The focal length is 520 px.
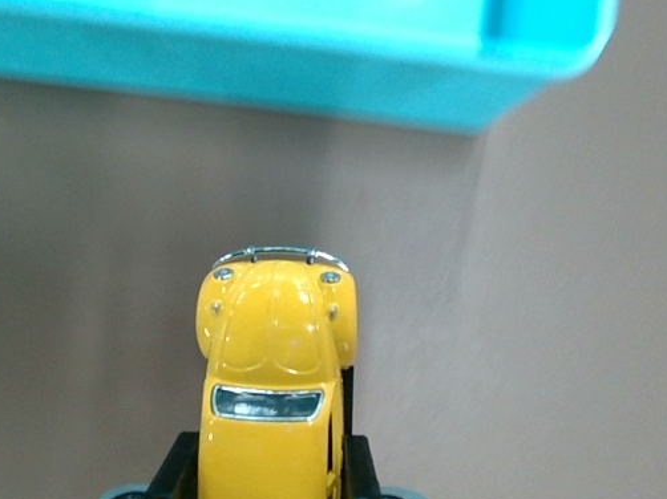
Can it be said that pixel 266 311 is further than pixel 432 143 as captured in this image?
No

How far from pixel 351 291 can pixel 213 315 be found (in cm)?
4.3

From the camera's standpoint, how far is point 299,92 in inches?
9.35

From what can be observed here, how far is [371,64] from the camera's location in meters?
0.194

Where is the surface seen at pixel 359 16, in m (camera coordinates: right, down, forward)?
(0.014, -0.127, 0.287)

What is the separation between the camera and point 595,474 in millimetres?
269

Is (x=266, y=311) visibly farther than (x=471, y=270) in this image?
No

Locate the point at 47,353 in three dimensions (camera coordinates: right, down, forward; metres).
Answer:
(-0.157, 0.057, 0.271)

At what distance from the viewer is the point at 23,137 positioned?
0.280 m

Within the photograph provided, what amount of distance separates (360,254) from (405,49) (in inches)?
4.78

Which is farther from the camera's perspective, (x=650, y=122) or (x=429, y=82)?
(x=650, y=122)

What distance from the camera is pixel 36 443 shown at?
26.7 centimetres

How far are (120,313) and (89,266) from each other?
0.032m

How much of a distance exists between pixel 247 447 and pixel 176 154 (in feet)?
0.623

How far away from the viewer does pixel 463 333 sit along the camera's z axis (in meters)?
0.274

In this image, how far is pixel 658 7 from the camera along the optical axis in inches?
11.37

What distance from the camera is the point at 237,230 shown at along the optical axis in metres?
0.277
